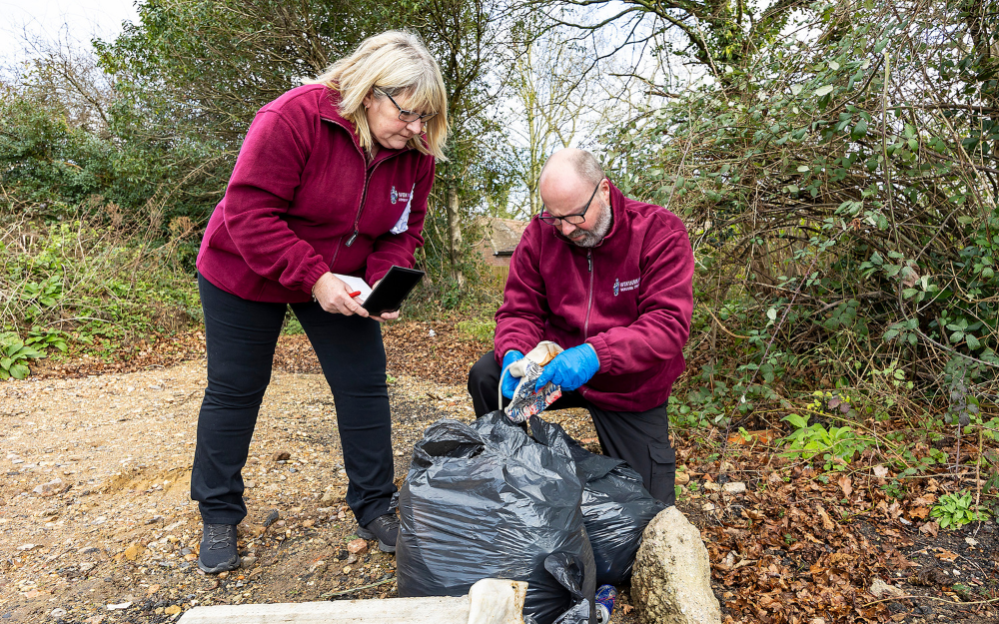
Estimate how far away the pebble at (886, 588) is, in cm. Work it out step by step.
Edges: (872, 580), (904, 596)
Physical size ≈ 10.9 cm
Apparent size = √((904 − 872)² + (596 − 580)²) = 36 px
Focal length ≈ 570 px
Distance = focal length × physical size / apparent size = 570 × 10.9 / 36 = 172.6 cm
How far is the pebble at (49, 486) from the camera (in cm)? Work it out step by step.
Edges: (33, 492), (63, 481)
Physical size ≈ 15.0 cm
Apparent size = √((63 − 33)² + (492 − 481)²) = 32 px
Distance = focal length × physical size / apparent size = 570 × 15.0 / 32 = 267.2 cm
